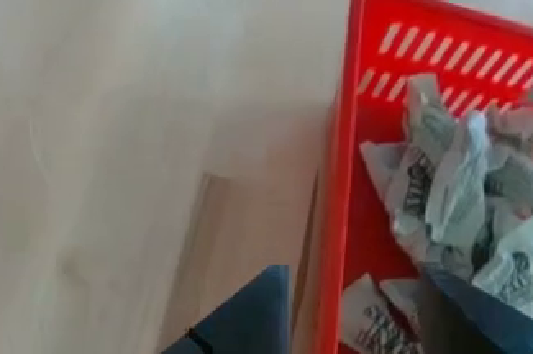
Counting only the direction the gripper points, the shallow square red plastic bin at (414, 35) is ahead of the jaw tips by 109 mm.
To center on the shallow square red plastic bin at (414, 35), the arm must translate right.
